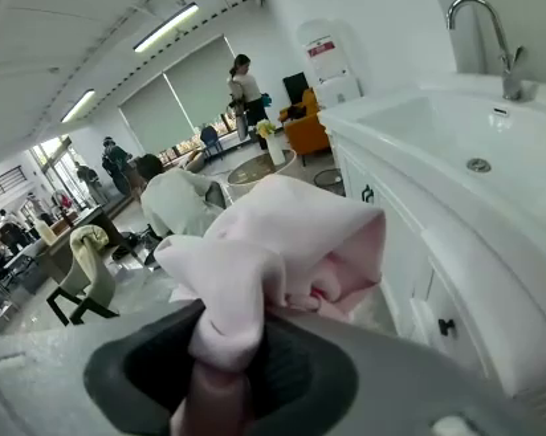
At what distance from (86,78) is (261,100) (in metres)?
3.371

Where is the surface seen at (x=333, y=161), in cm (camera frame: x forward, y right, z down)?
(238.5, 73.6, -66.5)

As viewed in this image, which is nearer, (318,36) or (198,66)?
(318,36)

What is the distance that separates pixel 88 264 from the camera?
2.297 ft

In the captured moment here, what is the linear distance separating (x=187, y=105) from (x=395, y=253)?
18.148 feet

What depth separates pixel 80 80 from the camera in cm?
199.5

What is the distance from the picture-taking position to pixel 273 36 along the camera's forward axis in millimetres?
3457

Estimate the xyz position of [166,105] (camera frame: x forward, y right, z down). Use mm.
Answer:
(4305, -2709, -3027)

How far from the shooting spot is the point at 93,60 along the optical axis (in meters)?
1.858

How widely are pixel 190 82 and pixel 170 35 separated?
1.310 metres

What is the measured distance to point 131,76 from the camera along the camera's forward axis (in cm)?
366.4

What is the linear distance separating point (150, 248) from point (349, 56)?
286.2cm

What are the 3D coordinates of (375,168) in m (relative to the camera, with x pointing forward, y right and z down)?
(0.551, 0.292, -0.131)

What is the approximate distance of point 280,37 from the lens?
3.464 metres

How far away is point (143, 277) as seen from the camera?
170.4cm

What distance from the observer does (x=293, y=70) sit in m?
3.846

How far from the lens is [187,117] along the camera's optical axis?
4.600 metres

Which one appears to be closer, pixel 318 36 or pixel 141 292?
pixel 318 36

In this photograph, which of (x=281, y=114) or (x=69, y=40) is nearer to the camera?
(x=69, y=40)

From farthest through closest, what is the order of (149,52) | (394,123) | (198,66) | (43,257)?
1. (198,66)
2. (149,52)
3. (43,257)
4. (394,123)

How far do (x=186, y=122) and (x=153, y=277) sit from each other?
4535 mm

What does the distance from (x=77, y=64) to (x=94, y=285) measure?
392.3cm

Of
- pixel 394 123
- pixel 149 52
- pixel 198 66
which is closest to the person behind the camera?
pixel 394 123
